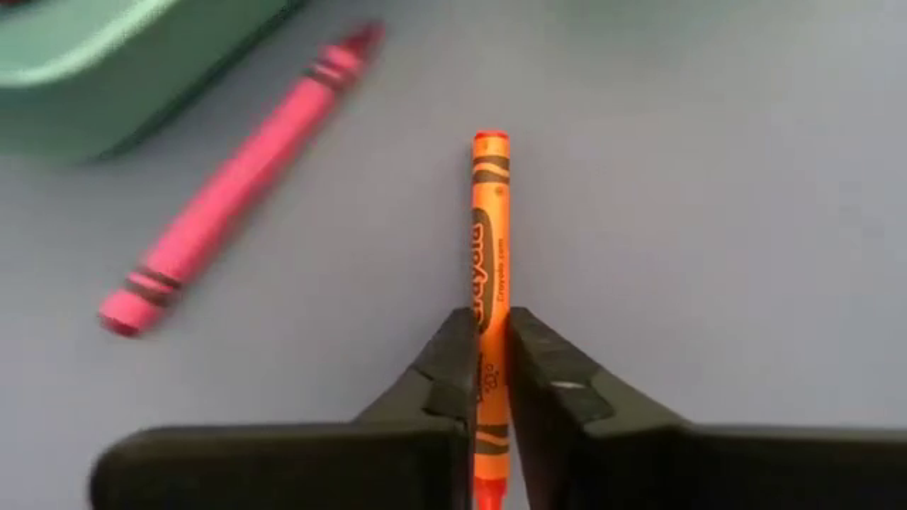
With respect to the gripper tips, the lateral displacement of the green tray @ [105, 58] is 6.6 centimetres to the left.
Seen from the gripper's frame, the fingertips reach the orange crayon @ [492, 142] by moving 0.1 centimetres to the left, 4.2 centimetres up and 1.4 centimetres forward.
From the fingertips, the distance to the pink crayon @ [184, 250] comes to 7.4 centimetres.
